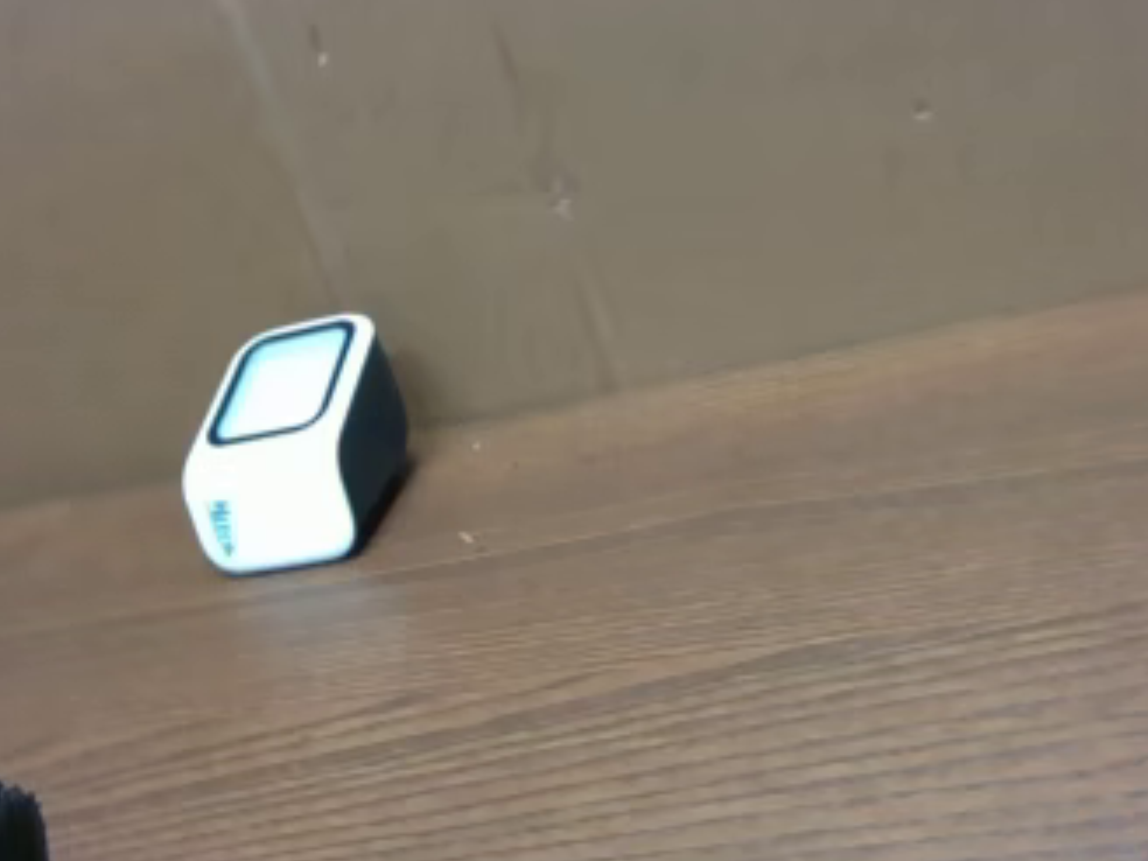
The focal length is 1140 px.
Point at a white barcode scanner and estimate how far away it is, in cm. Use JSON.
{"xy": [292, 477], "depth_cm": 55.5}
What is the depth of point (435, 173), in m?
0.63
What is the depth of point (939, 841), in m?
0.32
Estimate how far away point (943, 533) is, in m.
0.45
